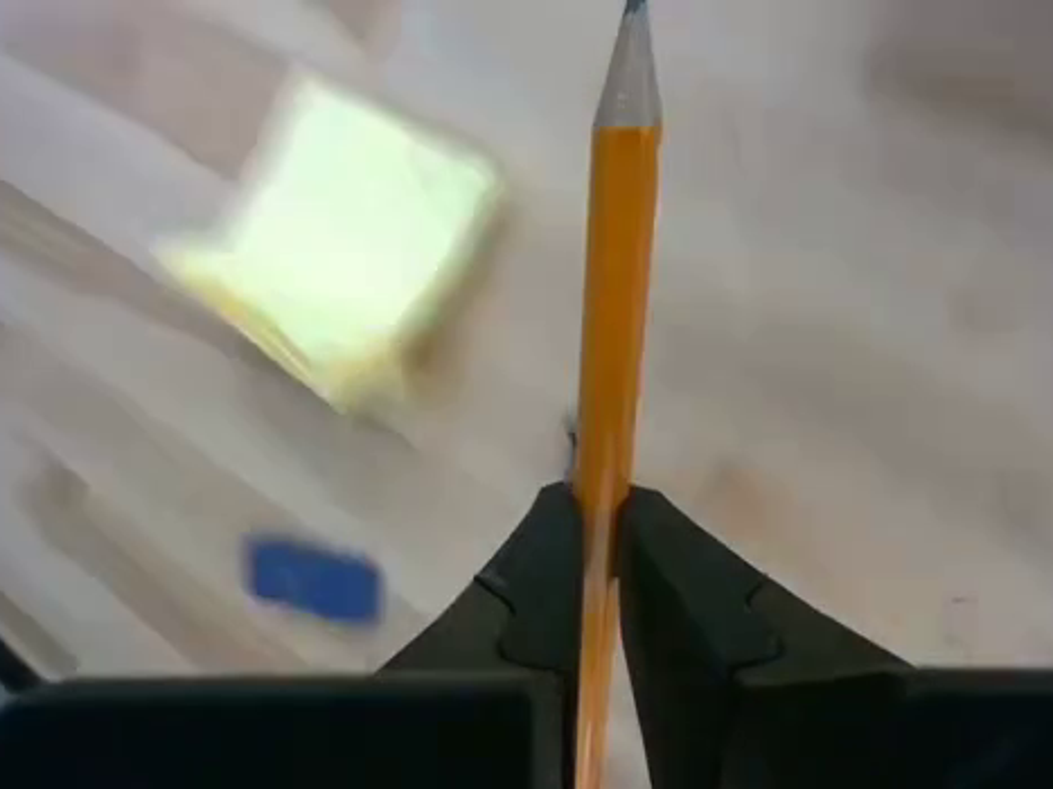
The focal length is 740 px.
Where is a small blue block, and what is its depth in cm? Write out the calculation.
Location: (312, 578)
Opposite edges: (303, 609), (322, 546)
Apparent size = √((322 − 303)² + (609 − 546)²) = 66 px
Physical size ≈ 2.3 cm
Distance from the camera = focal length × physical size / apparent size = 740 × 2.3 / 66 = 25.8 cm
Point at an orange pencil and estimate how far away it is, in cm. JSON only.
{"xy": [627, 116], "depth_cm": 8.0}
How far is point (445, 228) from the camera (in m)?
0.201
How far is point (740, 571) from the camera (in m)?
0.078
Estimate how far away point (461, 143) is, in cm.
20.4
